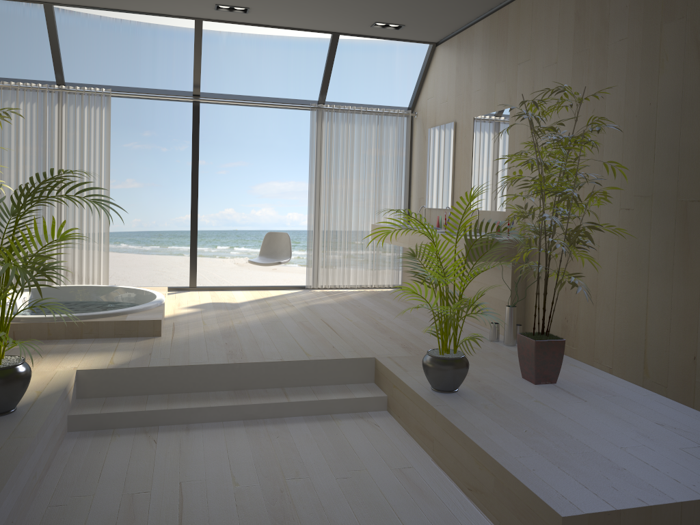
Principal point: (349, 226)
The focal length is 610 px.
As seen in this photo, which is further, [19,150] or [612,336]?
[19,150]

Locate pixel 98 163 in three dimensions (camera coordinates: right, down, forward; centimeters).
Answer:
(-259, -65, 621)

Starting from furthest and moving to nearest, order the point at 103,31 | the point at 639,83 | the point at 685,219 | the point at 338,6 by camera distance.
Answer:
the point at 103,31
the point at 338,6
the point at 639,83
the point at 685,219

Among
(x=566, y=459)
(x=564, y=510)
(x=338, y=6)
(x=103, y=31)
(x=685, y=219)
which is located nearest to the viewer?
(x=564, y=510)

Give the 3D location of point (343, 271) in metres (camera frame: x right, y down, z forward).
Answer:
(-0.07, 0.52, 6.93)

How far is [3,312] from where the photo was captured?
113 inches

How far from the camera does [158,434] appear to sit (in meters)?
3.29

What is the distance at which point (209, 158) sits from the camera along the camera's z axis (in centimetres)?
1657

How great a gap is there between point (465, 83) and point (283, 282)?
12.0 meters

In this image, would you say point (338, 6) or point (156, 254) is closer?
point (338, 6)

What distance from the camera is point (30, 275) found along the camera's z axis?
8.48 feet

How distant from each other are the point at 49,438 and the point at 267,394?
1261 mm

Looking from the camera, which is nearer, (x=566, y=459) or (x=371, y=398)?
(x=566, y=459)

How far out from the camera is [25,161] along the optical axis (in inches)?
236

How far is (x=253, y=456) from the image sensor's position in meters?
3.05

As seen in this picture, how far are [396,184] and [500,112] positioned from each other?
2049 mm

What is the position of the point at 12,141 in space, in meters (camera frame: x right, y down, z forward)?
(-3.33, -0.84, 5.97)

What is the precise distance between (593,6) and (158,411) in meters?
3.72

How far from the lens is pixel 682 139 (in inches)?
129

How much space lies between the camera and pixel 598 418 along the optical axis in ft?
9.81

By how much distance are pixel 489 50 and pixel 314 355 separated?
3.14 metres

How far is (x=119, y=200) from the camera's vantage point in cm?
1582

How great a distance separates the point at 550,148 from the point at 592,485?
2737 mm
